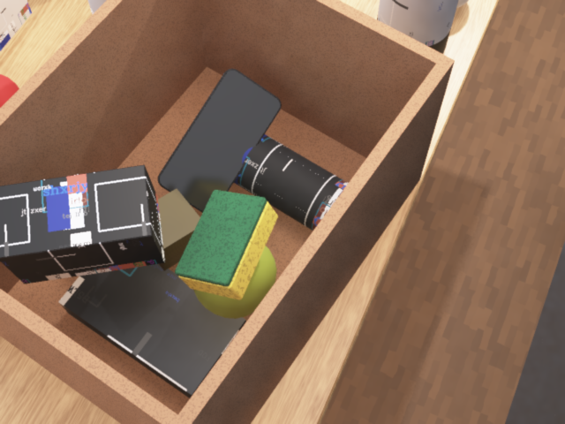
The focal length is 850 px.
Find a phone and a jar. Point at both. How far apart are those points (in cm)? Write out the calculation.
Phone: at (220, 139), depth ≈ 89.0 cm
Jar: at (290, 182), depth ≈ 88.2 cm
Difference across the image ≈ 8.6 cm
Depth difference = 89.0 − 88.2 = 0.8 cm
Distance = √(difference across the image² + depth difference²) = √(8.6² + 0.8²) = 8.6 cm
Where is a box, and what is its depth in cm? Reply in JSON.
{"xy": [80, 224], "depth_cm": 71.7}
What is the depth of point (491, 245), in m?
1.712
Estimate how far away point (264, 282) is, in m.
0.791
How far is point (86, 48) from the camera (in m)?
0.780
